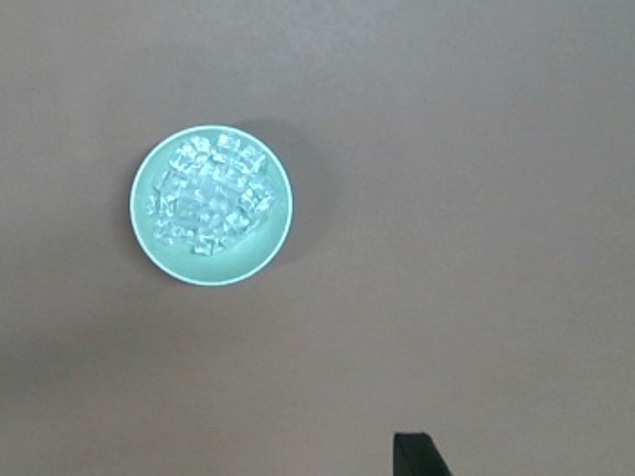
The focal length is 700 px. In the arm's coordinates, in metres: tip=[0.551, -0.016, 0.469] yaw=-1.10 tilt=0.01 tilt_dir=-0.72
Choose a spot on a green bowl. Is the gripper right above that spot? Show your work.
Green bowl: pixel (217, 271)
Spot straight below the gripper: (213, 205)
Gap right in the image ≈ 0.003 m
Gap up in the image ≈ -0.056 m
Image right, in the arm's axes = (cos(yaw), sin(yaw)) = (cos(-1.10), sin(-1.10)) = (0.454, -0.891)
Image up, in the arm's axes = (-sin(yaw), cos(yaw)) = (0.891, 0.454)
Move = gap right × image right + gap up × image up = 0.003 × (0.454, -0.891) + (-0.056) × (0.891, 0.454) = (-0.049, -0.028) m
Goal = tip + move = (0.551, -0.016) + (-0.049, -0.028) = (0.502, -0.044) m
Distance to move = √((-0.049)² + (-0.028)²) = 0.056 m
Lined up (within 0.02 m)? 0.056 ≥ 0.02, so no
